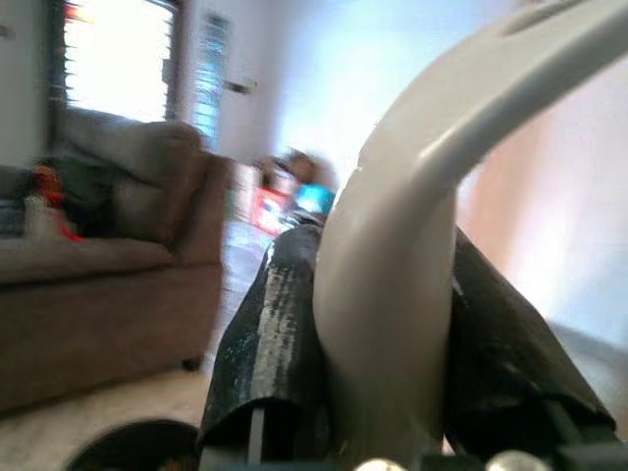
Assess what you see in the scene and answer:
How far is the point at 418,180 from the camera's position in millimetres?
75

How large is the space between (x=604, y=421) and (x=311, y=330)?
0.187ft

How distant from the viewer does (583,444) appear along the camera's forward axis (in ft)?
0.226

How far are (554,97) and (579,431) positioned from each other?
6.0 cm

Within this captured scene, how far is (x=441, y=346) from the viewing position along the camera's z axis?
63 millimetres

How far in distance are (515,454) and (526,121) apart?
0.278 ft

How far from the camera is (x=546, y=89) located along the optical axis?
0.068m

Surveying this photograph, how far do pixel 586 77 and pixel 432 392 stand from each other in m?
0.059

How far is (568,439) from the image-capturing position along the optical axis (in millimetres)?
70

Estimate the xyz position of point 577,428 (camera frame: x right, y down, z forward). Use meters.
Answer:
(0.048, 0.036, 0.072)

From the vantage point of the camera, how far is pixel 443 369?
0.211ft

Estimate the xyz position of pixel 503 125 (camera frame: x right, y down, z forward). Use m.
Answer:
(0.034, -0.019, 0.071)

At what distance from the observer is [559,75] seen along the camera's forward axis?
67 millimetres

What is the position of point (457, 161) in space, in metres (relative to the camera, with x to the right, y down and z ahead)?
(0.027, -0.013, 0.074)

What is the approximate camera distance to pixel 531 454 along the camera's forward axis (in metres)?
0.073

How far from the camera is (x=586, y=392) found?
7.5cm

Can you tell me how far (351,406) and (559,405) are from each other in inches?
1.57

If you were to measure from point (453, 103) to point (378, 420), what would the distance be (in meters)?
0.058
